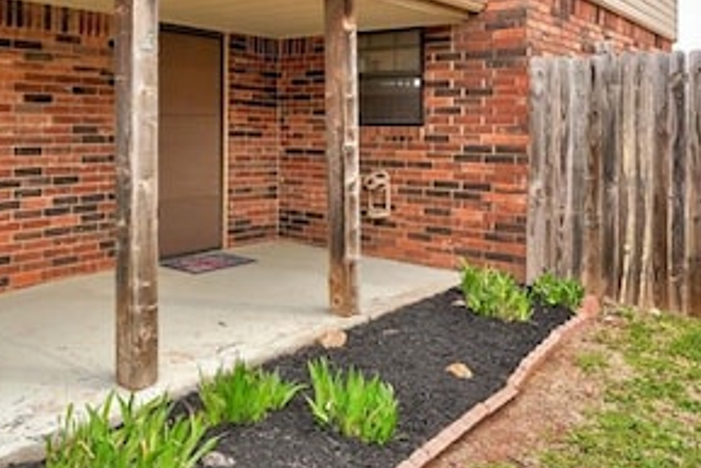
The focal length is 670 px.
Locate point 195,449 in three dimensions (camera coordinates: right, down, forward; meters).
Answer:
(-0.69, 0.92, 3.00)

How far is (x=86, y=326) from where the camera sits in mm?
4300

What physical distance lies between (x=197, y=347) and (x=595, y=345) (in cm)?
281

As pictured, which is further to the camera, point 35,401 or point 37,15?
point 37,15

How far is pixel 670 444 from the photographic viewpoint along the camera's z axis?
12.9 feet

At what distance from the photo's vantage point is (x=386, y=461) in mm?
3236

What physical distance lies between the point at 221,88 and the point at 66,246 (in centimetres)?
259

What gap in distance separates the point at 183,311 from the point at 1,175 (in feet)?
5.99

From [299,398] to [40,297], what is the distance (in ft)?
7.95

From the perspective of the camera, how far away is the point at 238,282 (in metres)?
5.80

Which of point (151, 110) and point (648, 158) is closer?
point (151, 110)

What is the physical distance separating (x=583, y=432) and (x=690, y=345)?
178 cm

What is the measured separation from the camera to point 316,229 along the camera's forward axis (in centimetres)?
779

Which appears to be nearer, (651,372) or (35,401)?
(35,401)

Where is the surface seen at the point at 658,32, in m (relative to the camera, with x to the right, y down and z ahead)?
(4.31, -2.99, 10.56)

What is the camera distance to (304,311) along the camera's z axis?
16.6 feet

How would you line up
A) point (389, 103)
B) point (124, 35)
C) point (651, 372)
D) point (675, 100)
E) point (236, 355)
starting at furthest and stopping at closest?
point (389, 103) → point (675, 100) → point (651, 372) → point (236, 355) → point (124, 35)

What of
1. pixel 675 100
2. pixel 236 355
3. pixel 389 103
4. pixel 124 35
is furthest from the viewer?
pixel 389 103

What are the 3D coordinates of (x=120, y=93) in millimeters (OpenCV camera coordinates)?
(-1145, -693, 3124)

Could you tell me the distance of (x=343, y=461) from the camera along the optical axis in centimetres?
317

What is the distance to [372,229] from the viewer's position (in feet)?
23.4

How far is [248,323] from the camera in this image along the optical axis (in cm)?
468

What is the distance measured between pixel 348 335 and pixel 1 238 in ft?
9.07
